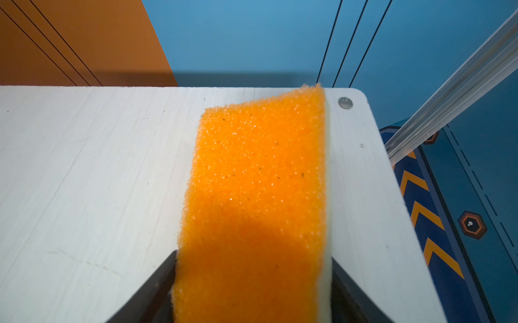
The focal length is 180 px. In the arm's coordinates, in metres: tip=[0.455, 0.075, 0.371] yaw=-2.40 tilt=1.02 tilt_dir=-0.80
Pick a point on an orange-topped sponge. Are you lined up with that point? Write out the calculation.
Orange-topped sponge: at (257, 181)
Spot straight below the gripper: (251, 261)
Error right in the picture ~ 0.004 m
Error up in the picture ~ 0.027 m
Picture right, in the arm's axes = (cos(yaw), sin(yaw)) = (cos(-2.40), sin(-2.40)) = (-0.737, -0.675)
Picture up, in the arm's axes = (-sin(yaw), cos(yaw)) = (0.675, -0.737)
Move = error right * picture right + error up * picture up = 0.004 * (-0.737, -0.675) + 0.027 * (0.675, -0.737) = (0.015, -0.023) m
New position = tip + move = (0.455, 0.075) + (0.015, -0.023) = (0.470, 0.052) m
Length of the move = sqrt(0.015**2 + (-0.023)**2) = 0.027 m
Lined up (within 0.02 m)? 0.027 >= 0.02, so no
